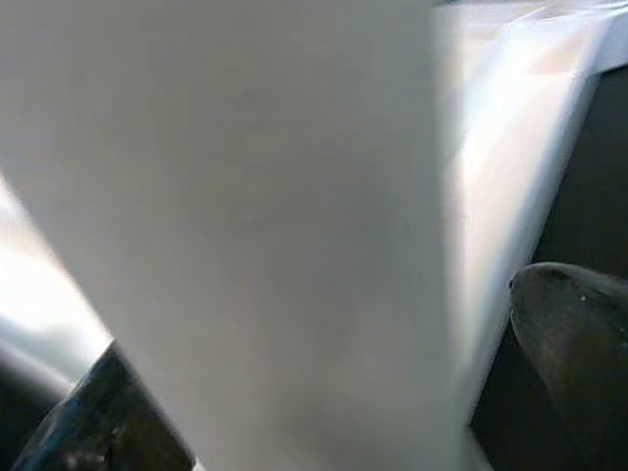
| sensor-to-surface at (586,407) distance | 76 millimeters |
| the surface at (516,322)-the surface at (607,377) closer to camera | the surface at (607,377) |
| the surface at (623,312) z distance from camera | 72 millimeters |
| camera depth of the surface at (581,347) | 78 millimeters |
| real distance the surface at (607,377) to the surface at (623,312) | 10 millimeters |
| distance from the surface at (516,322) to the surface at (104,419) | 76 millimeters |
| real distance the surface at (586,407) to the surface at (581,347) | 9 millimeters |
